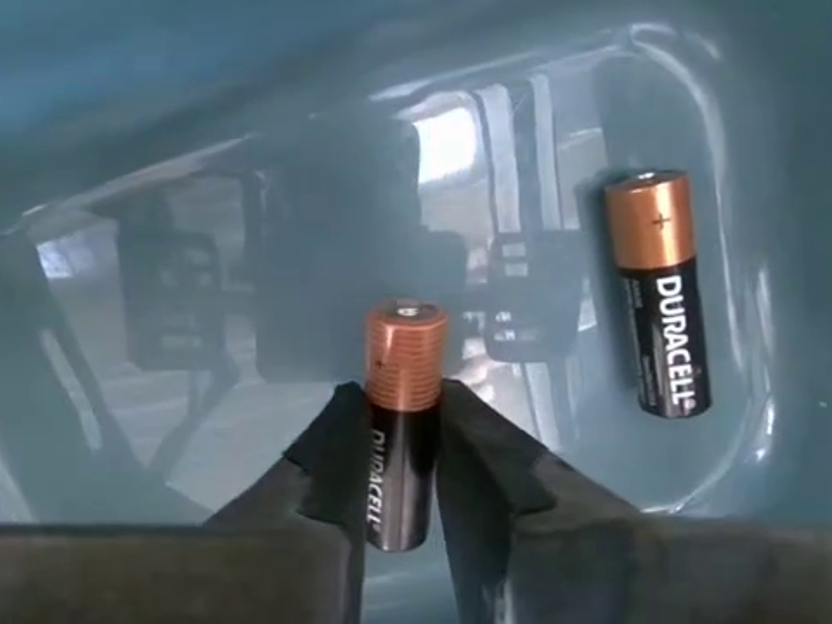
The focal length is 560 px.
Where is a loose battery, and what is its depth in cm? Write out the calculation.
Location: (657, 297)
Opposite edges: (644, 172), (673, 418)
Size in pixels = sqrt((673 - 644)^2 + (418 - 172)^2) = 248 px
Actual size: about 4.9 cm
Depth = focal length * actual size / size in pixels = 560 * 4.9 / 248 = 11.1 cm
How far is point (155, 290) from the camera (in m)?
0.116
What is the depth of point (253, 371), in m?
0.122
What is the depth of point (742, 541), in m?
0.034
